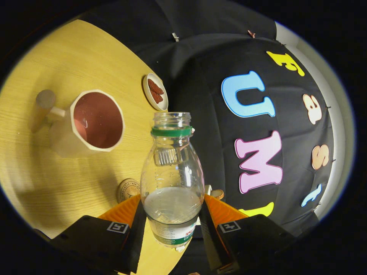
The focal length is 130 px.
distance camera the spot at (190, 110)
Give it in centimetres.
It's 70 cm away.

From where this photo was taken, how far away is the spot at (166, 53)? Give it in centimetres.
It's roughly 74 cm from the lens.

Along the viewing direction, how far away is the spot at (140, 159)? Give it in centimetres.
It's roughly 37 cm from the lens.

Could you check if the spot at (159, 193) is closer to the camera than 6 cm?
No.

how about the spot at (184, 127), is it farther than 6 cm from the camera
Yes.

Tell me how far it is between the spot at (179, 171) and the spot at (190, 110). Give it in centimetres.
64 cm

